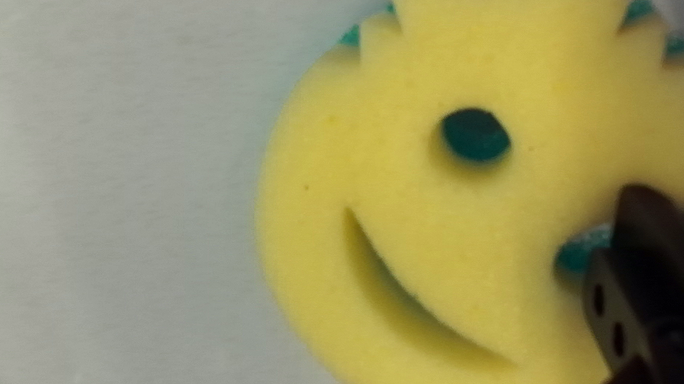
* **depth order the point at (x=350, y=300) vs the point at (x=45, y=186) - farther:** point at (x=45, y=186)
* **the yellow sponge at (x=419, y=188) distance to camera (centimeters):** 15.4
* **3D dist the point at (x=422, y=334) to the yellow sponge at (x=419, y=188) (centimeters):** 3.3
* **larger camera distance the point at (x=119, y=4) or the point at (x=396, y=131):** point at (x=119, y=4)
* **line length the point at (x=119, y=4) to the point at (x=45, y=186) (centimeters):** 4.8
* **d(the point at (x=396, y=131), the point at (x=350, y=300)) (centimeters):** 3.8
* **3D distance between the point at (x=420, y=215) and the point at (x=457, y=273) (centimeters):** 1.4
